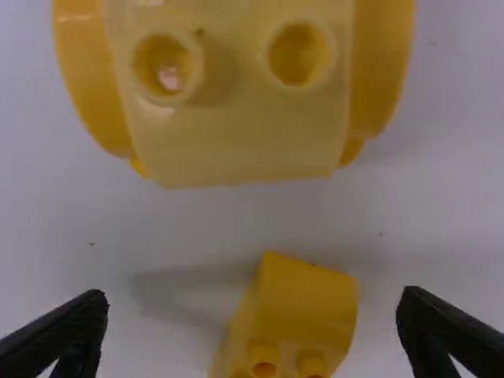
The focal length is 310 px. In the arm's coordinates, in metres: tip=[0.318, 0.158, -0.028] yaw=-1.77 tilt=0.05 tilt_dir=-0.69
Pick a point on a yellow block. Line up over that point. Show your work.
Yellow block: at (293, 326)
Spot straight below the gripper: (255, 305)
Error right in the picture ≈ 0.010 m
Error up in the picture ≈ 0.001 m
Picture right, in the arm's axes = (cos(yaw), sin(yaw)) = (cos(-1.77), sin(-1.77)) = (-0.198, -0.980)
Picture up, in the arm's axes = (-sin(yaw), cos(yaw)) = (0.980, -0.198)
Move = error right × picture right + error up × picture up = 0.010 × (-0.198, -0.980) + 0.001 × (0.980, -0.198) = (-0.001, -0.010) m
Goal = tip + move = (0.318, 0.158) + (-0.001, -0.010) = (0.317, 0.148) m
Distance to move = √((-0.001)² + (-0.010)²) = 0.010 m
Lined up to begin with (within 0.02 m)? 0.010 < 0.02, so yes
